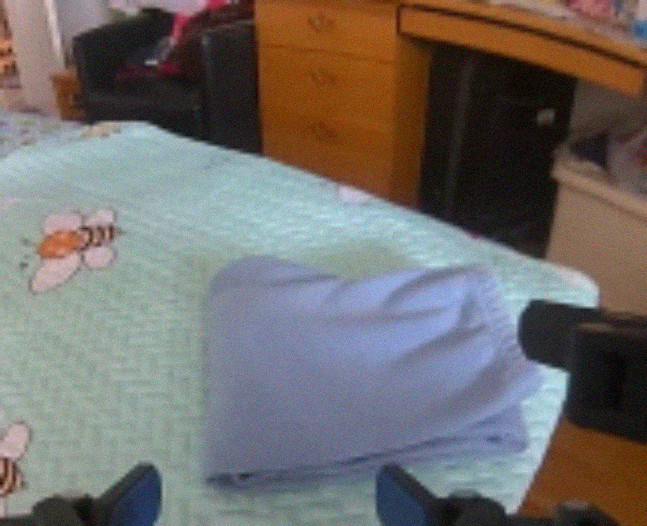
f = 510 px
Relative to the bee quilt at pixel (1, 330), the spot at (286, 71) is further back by 83 centimeters.
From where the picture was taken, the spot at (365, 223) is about 57 centimeters away.
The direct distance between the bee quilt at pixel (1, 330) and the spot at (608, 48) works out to 101 centimeters.
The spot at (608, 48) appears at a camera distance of 77 centimeters.
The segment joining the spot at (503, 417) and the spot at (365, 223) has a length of 29 centimeters.
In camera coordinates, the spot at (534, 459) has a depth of 33 centimeters.
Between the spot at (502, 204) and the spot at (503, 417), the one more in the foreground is the spot at (503, 417).
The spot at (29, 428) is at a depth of 34 centimeters.
